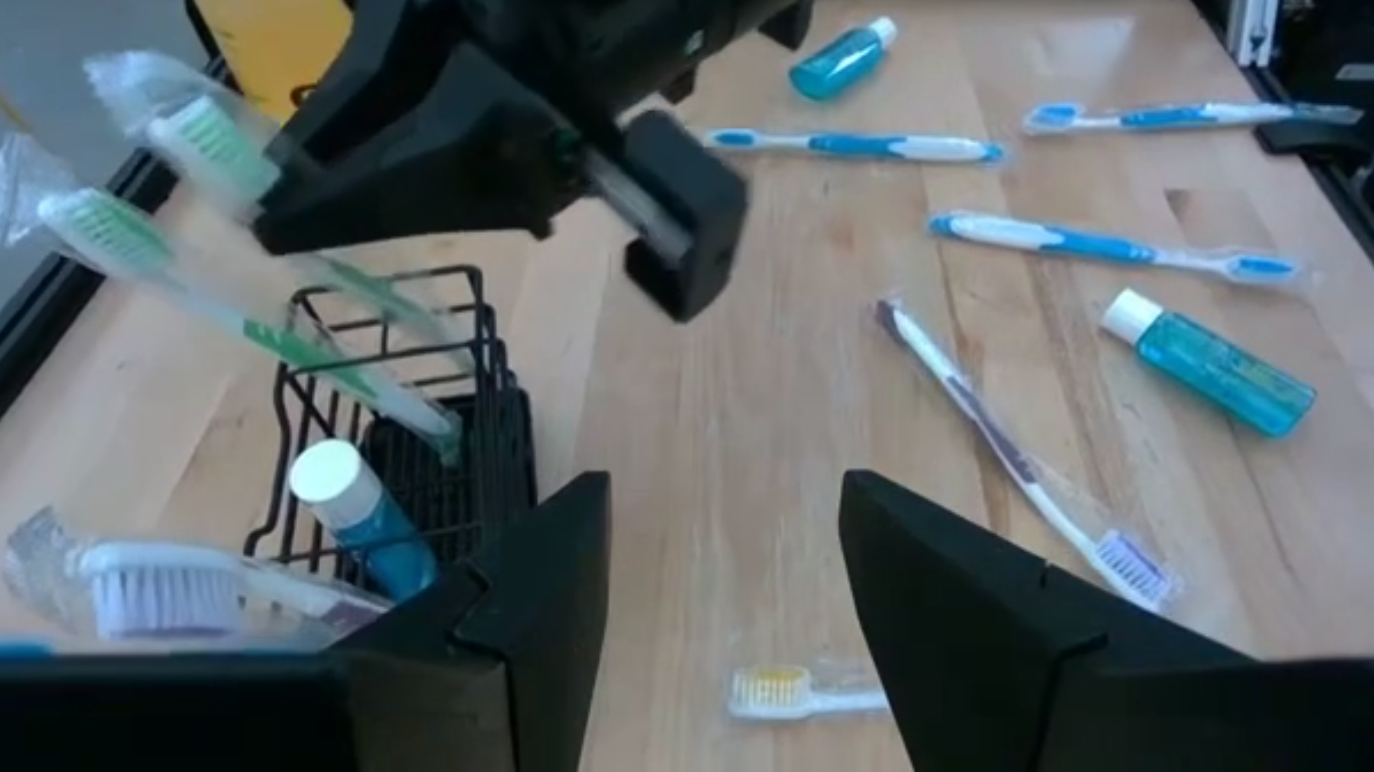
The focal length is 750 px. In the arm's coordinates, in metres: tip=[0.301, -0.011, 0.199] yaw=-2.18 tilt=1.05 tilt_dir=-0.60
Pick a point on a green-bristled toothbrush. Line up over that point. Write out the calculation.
Green-bristled toothbrush: pixel (109, 233)
Spot straight below the gripper: below the picture
Offset right in the picture ≈ -0.155 m
Offset up in the picture ≈ 0.097 m
Picture right, in the arm's axes = (cos(yaw), sin(yaw)) = (cos(-2.18), sin(-2.18)) = (-0.572, -0.820)
Picture up, in the arm's axes = (-sin(yaw), cos(yaw)) = (0.820, -0.572)
Move = offset right × picture right + offset up × picture up = -0.155 × (-0.572, -0.820) + 0.097 × (0.820, -0.572) = (0.168, 0.072) m
New position = tip + move = (0.301, -0.011) + (0.168, 0.072) = (0.469, 0.061) m
Length of the move = √(0.168² + 0.072²) = 0.183 m
Already lined up (within 0.02 m)? 0.183 ≥ 0.02, so no
